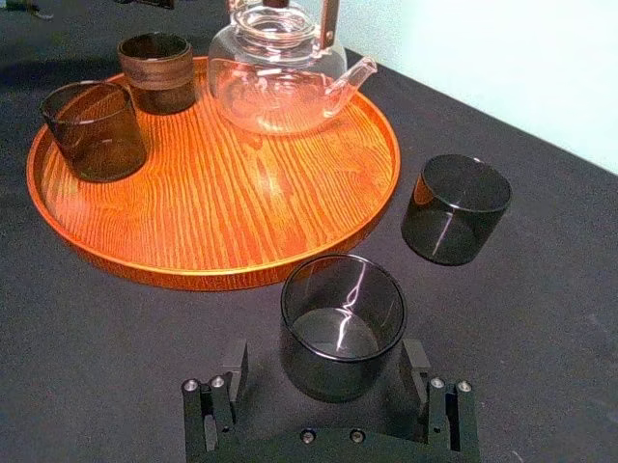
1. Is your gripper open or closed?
It is open.
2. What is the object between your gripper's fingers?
It is a dark, see-through glass cup.
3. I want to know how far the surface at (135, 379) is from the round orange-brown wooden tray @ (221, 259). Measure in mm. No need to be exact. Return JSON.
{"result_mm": 94}
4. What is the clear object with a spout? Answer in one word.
Teapot
